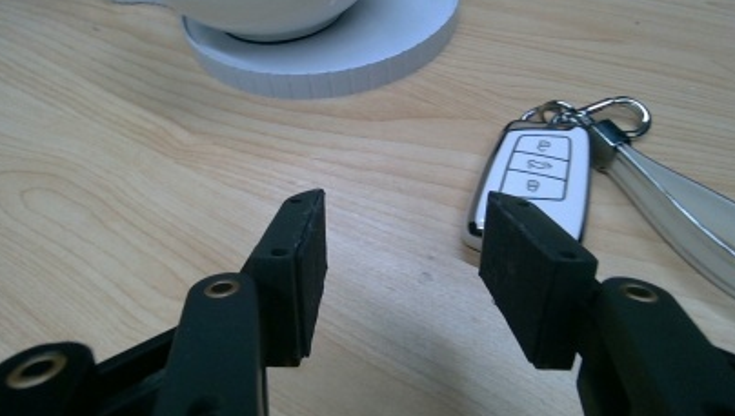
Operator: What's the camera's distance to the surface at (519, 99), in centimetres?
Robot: around 19.7cm
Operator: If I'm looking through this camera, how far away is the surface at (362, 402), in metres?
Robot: around 0.123m
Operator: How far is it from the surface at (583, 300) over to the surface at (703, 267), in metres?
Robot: around 0.104m
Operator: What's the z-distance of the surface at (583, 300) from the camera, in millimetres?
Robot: around 71mm
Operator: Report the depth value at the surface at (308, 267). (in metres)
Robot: around 0.080m
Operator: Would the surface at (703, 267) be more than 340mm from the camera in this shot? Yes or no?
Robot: no
